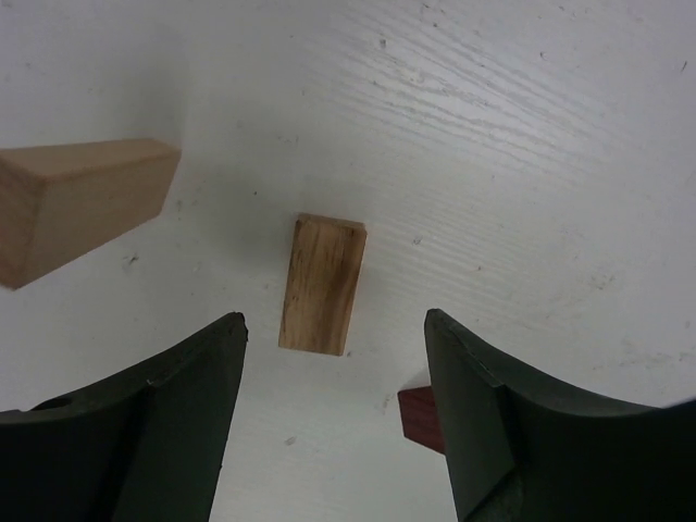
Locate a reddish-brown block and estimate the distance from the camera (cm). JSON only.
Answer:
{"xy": [419, 419], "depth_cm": 21.5}

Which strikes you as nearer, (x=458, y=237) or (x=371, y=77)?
(x=371, y=77)

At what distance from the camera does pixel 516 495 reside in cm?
6.9

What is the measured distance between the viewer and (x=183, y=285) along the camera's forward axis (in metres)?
0.194

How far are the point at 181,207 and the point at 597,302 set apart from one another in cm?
19.7

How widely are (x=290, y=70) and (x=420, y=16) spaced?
0.054 m

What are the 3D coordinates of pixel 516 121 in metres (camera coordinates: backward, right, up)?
(-0.178, 0.069, 0.059)

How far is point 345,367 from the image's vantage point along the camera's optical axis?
21.0 centimetres

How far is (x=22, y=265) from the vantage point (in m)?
0.099

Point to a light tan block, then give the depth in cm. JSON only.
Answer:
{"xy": [323, 285], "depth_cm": 18.1}

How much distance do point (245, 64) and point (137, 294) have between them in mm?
111

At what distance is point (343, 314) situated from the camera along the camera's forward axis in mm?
186

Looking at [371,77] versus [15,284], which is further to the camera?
[371,77]

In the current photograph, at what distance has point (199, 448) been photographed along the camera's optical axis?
0.104 metres

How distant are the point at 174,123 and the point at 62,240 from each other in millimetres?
80

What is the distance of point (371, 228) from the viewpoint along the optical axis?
189 millimetres

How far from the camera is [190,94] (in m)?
0.169

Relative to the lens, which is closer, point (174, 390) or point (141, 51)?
point (174, 390)

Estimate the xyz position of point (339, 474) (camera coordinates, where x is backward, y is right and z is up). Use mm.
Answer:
(-231, -6, -114)
